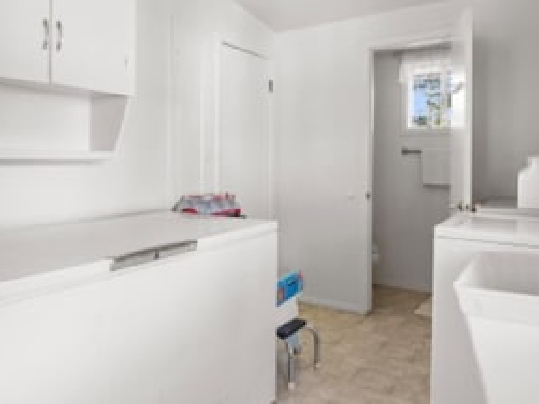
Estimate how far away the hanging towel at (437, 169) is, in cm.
411.3
